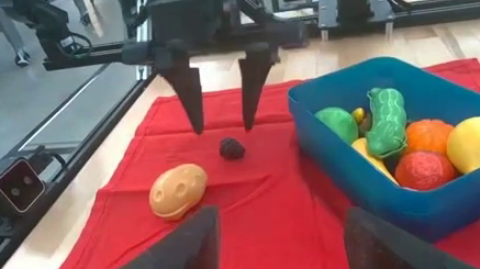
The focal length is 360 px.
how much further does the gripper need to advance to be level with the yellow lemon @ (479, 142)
about 15.2 cm
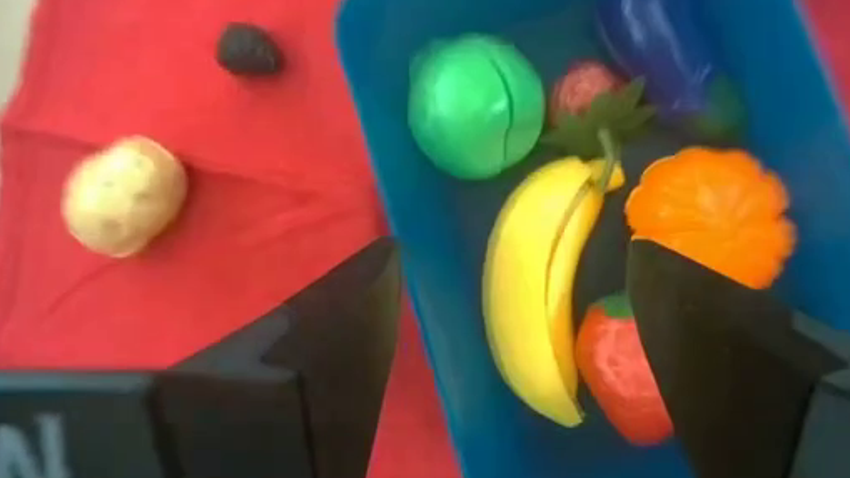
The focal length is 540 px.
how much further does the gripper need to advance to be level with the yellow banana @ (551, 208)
about 7.6 cm
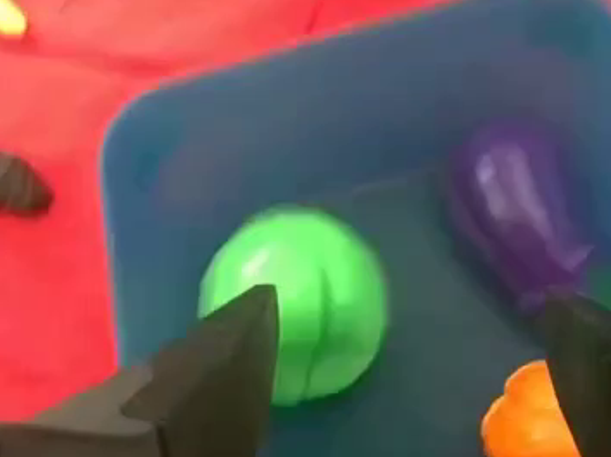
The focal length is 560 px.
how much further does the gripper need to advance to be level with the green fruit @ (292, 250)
about 3.1 cm
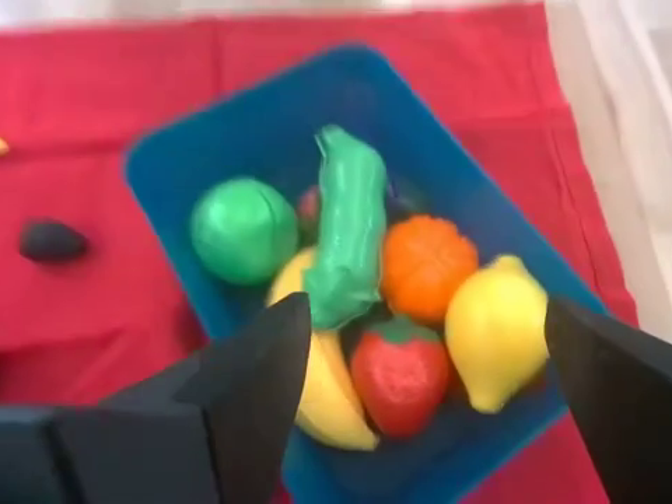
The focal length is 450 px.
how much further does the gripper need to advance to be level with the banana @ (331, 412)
about 5.3 cm
